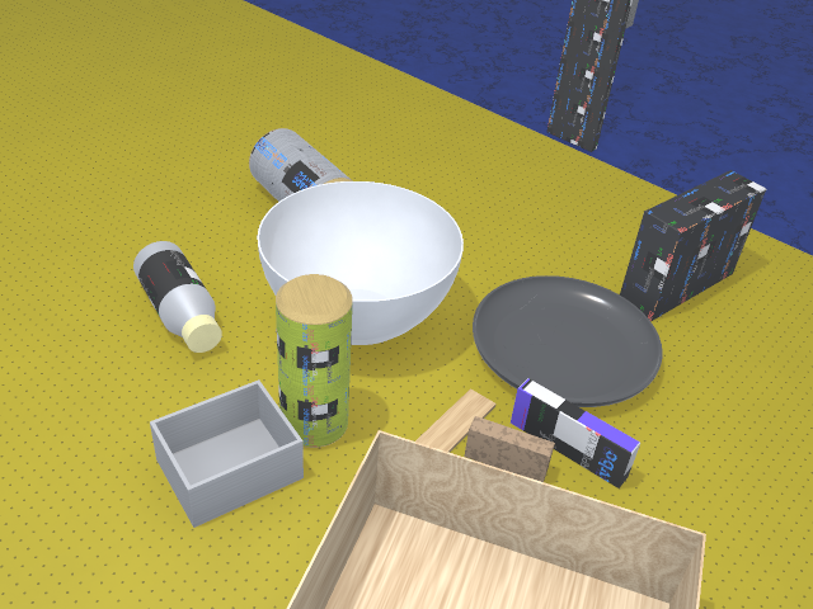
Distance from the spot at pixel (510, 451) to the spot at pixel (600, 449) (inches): 2.7
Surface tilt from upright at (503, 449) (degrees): 0
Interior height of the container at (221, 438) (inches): 1.5
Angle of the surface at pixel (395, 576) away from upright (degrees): 90
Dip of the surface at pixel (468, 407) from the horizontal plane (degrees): 0
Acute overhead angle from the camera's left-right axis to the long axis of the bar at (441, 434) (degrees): 52
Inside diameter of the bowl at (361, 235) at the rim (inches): 6.6
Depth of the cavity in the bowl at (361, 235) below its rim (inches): 3.5
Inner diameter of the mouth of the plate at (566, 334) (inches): 6.4
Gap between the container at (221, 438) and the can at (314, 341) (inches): 0.2
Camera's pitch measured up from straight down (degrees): 50
